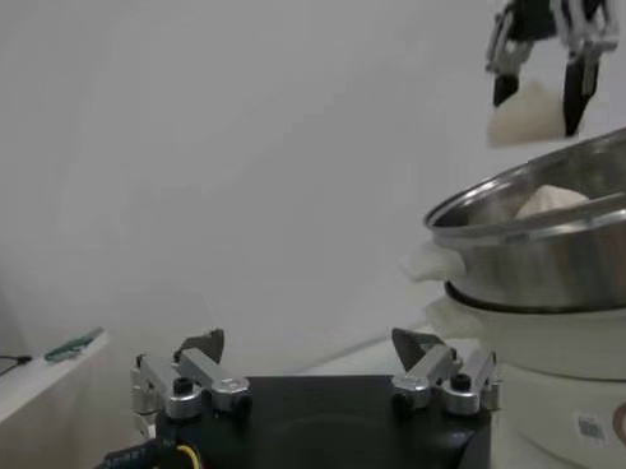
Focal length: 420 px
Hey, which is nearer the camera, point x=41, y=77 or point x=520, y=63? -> point x=520, y=63
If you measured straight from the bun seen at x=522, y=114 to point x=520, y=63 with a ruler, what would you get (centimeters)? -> 6.5
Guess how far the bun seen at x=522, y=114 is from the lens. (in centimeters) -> 38.8
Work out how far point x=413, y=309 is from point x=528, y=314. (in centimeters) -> 43.7
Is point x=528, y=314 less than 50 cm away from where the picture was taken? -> Yes
